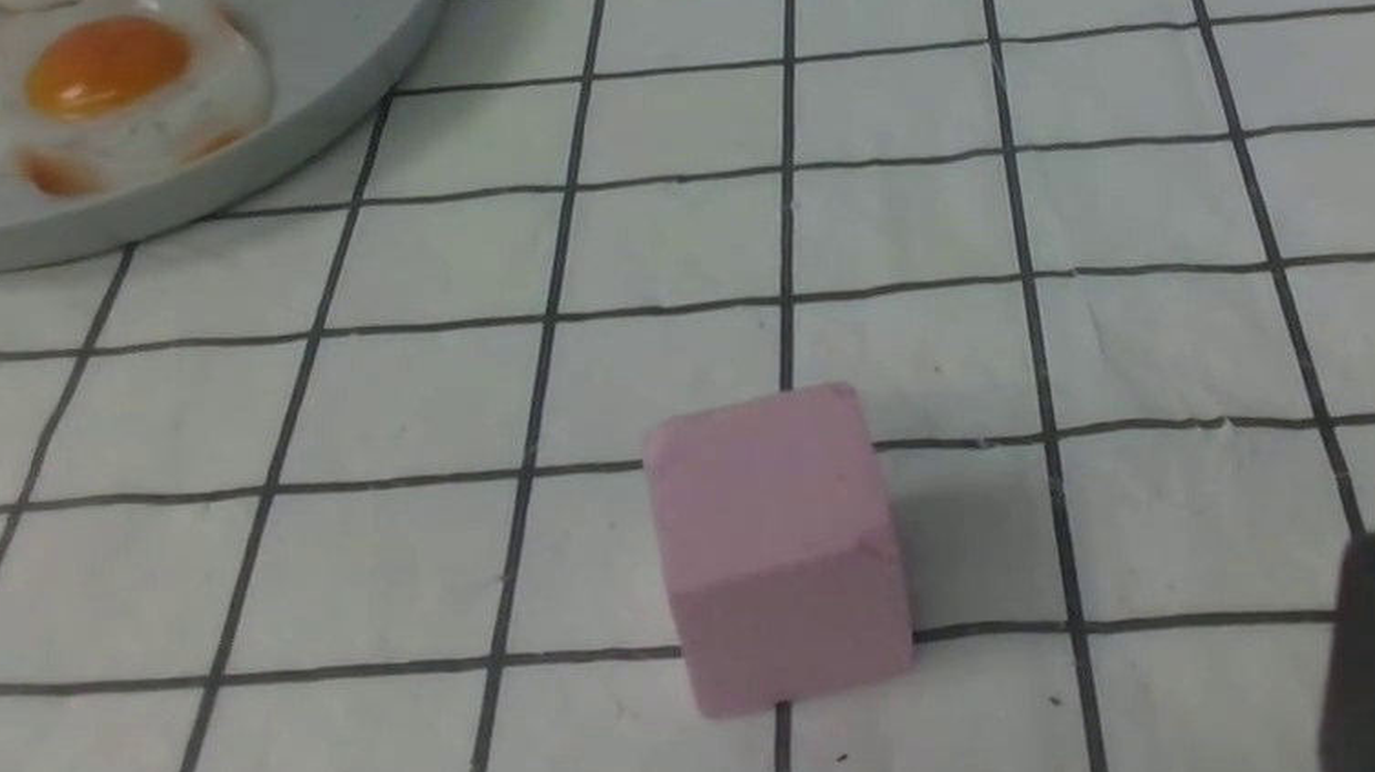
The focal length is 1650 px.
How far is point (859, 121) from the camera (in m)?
0.366
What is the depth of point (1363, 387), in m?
0.295
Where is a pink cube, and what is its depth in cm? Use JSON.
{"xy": [780, 544], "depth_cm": 23.9}
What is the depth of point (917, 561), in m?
0.279
